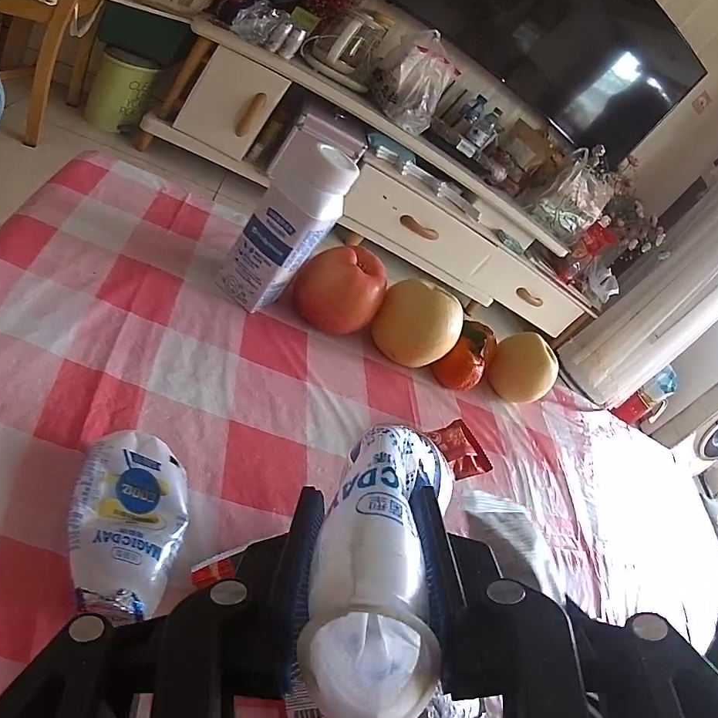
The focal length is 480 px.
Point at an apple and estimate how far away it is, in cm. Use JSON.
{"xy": [338, 284], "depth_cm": 36.6}
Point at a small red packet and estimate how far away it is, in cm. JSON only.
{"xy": [458, 445], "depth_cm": 37.6}
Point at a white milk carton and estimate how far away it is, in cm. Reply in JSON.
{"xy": [300, 208], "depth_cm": 30.4}
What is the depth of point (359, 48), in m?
1.124
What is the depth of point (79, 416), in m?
0.220
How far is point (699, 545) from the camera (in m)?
0.675
